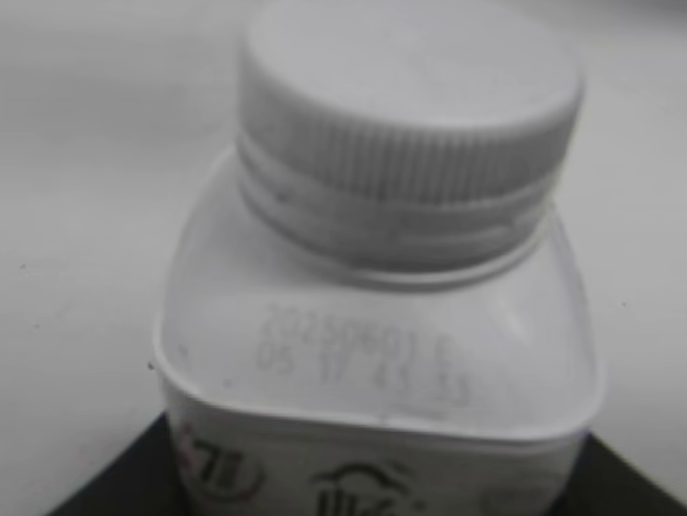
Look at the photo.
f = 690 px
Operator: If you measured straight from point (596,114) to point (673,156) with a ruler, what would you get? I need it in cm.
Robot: 3.4 centimeters.
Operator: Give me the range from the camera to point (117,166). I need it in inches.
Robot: 8.4 inches.
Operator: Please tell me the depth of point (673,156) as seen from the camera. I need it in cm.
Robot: 26.8 centimeters.
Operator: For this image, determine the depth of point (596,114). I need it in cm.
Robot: 28.2 centimeters.
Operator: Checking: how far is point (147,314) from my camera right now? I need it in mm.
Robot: 175 millimeters.
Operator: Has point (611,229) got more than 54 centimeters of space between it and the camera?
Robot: No.
